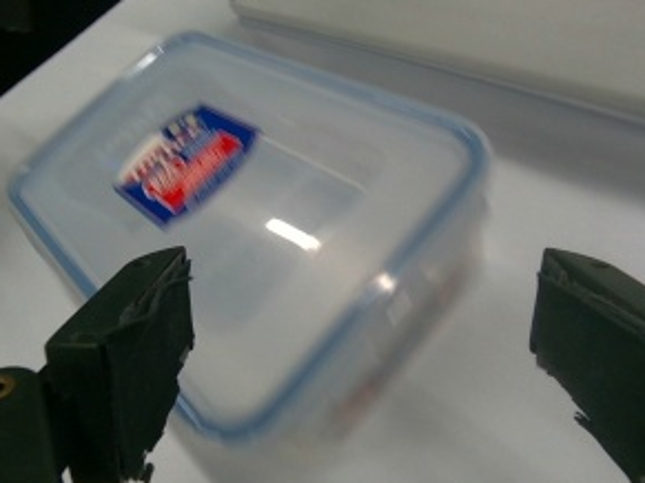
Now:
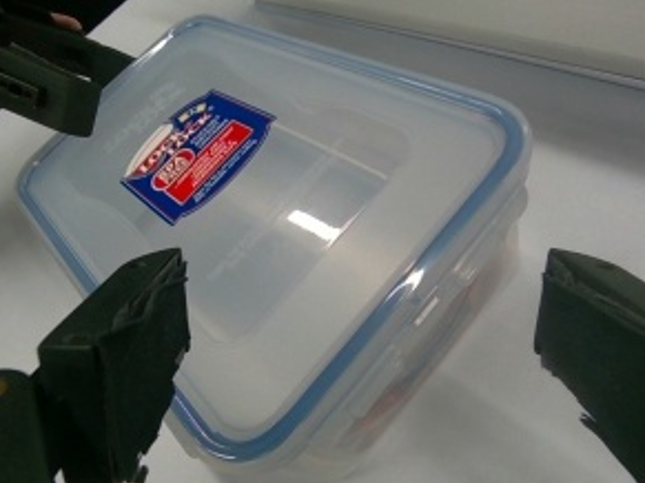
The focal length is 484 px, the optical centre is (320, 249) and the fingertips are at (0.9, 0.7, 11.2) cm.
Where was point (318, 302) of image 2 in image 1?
[299, 302]
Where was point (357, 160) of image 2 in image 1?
[337, 172]
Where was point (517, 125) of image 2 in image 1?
[480, 142]
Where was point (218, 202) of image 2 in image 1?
[207, 209]
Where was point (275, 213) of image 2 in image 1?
[260, 221]
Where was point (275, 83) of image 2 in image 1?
[261, 98]
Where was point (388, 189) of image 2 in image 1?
[364, 199]
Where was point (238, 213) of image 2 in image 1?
[225, 220]
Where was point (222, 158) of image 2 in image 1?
[212, 168]
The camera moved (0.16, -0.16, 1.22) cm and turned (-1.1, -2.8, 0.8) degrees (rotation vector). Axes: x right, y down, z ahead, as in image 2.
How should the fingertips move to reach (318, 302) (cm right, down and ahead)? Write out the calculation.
Same point in image 1: (299, 302)
Lens distortion: small
With the camera's turn undone = (299, 302) rotated by (1.1, 2.8, -0.8) degrees = (323, 293)
Parallax in y = 293 - 302 = -9 px, too small to triangulate
Depth by eye ≈ 14.0 cm
Right of the camera = (x - centre x) × depth / focal length = (318 - 320) × 14.0 / 484 = -0.1 cm
Down from the camera = (y - centre y) × depth / focal length = (302 - 249) × 14.0 / 484 = 1.5 cm
From the fingertips = (right, down, depth) - fingertips = (-0.1, 1.5, 14.0) - (0.9, 0.7, 11.2) = (-1.0, 0.8, 2.8) cm
Would the fingertips close on that exact spot? no
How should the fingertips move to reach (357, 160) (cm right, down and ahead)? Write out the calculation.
Same point in image 1: (337, 172)
Lens distortion: small
With the camera's turn undone = (337, 172) rotated by (1.1, 2.8, -0.8) degrees = (360, 162)
Parallax in x = 360 - 357 = 3 px, too small to triangulate
Depth by eye ≈ 16.2 cm
Right of the camera = (x - centre x) × depth / focal length = (357 - 320) × 16.2 / 484 = 1.2 cm
Down from the camera = (y - centre y) × depth / focal length = (160 - 249) × 16.2 / 484 = -3.0 cm
From the fingertips = (right, down, depth) - fingertips = (1.2, -3.0, 16.2) - (0.9, 0.7, 11.2) = (0.3, -3.7, 5.0) cm
Would the fingertips close on that exact spot? no
